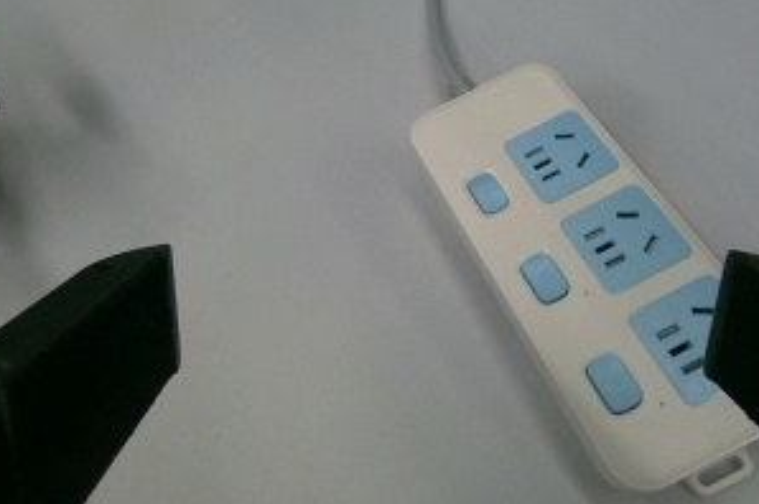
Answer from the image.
Where in the image can you see the strip?
(584, 260)
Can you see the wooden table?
no
